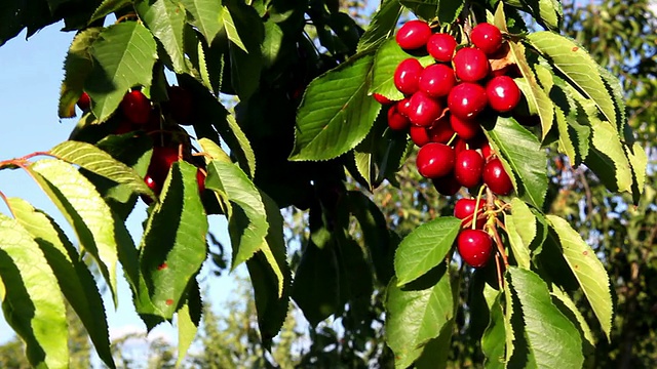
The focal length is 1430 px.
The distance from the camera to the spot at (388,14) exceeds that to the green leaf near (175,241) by 17.3 centimeters.
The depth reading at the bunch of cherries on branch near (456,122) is 88.4 centimeters.
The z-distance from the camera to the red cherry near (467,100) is 85.2 centimeters.
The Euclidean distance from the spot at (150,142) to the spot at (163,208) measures 9.5 centimeters.
